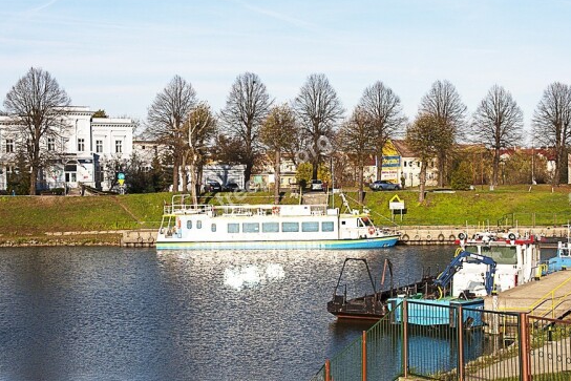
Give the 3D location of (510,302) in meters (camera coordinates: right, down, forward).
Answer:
(7.92, 3.95, 29.07)

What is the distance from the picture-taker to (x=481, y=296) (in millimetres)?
32572

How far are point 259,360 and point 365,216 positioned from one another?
43539 mm

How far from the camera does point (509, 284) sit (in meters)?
35.1

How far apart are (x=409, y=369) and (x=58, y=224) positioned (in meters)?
64.8

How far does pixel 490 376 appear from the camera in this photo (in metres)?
16.1

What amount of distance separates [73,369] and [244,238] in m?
42.3

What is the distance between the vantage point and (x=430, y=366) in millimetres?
19254

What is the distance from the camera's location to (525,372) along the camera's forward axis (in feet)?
45.7

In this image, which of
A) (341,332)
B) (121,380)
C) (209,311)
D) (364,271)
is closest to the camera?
(121,380)

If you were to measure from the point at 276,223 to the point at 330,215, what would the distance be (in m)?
4.51

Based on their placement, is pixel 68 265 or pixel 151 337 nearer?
pixel 151 337

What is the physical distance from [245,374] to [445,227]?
49.9m

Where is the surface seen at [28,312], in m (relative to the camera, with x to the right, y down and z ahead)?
(-11.96, 5.68, 38.92)

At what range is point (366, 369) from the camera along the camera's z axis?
19186 mm

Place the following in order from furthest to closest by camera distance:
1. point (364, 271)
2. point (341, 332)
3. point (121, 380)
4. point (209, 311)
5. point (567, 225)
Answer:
1. point (567, 225)
2. point (364, 271)
3. point (209, 311)
4. point (341, 332)
5. point (121, 380)

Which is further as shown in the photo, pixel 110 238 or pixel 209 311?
pixel 110 238

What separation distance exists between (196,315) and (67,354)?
876 centimetres

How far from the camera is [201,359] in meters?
28.4

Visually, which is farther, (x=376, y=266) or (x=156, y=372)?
(x=376, y=266)

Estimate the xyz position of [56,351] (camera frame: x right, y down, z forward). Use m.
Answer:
(-8.33, 5.84, 30.27)

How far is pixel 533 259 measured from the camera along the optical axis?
37.9 meters

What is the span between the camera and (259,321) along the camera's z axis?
35.2 meters
